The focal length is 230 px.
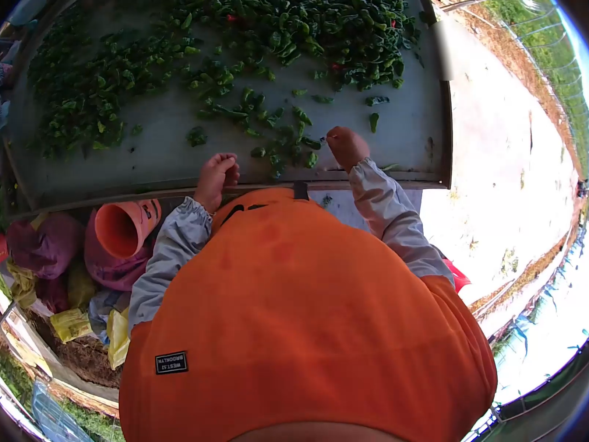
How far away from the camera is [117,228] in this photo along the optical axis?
0.799 m

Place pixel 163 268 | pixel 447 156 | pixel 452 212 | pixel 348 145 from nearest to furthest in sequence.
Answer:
pixel 163 268, pixel 348 145, pixel 447 156, pixel 452 212

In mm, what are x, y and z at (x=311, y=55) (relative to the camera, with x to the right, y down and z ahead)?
(47, -423, 464)

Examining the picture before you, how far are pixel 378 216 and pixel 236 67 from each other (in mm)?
472

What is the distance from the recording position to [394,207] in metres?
0.399

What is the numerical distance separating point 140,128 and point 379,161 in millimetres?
667

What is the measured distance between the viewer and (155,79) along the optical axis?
1.377 feet

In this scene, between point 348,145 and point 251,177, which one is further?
point 251,177

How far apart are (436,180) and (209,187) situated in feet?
2.260

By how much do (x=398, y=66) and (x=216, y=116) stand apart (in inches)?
21.44

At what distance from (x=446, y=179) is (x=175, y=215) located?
81.2 centimetres

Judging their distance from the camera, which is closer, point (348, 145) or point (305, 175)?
point (348, 145)

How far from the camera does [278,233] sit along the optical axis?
25.9cm

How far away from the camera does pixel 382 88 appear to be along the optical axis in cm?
51.7

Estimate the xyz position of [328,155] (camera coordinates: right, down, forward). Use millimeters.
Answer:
(89, -172, 572)

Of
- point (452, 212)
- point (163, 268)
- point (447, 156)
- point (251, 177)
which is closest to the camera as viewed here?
point (163, 268)

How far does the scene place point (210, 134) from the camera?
1.638 feet

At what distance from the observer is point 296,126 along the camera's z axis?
1.713 feet

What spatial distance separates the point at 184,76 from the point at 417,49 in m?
0.708

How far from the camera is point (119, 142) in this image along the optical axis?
456 millimetres

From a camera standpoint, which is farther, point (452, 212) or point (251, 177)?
point (452, 212)

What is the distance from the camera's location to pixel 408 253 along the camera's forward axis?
1.105 ft

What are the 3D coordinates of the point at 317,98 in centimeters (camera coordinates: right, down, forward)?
(6.1, -31.0, 51.3)
